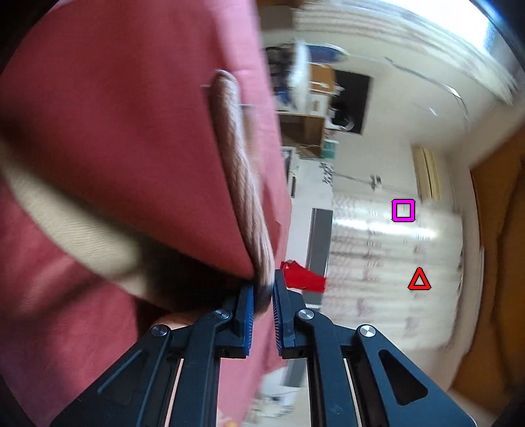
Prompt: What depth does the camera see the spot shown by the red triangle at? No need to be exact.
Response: 1.8 metres

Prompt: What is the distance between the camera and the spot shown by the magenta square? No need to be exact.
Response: 2.0 metres

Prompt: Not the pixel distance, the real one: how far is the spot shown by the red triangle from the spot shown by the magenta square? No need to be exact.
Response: 0.8 metres

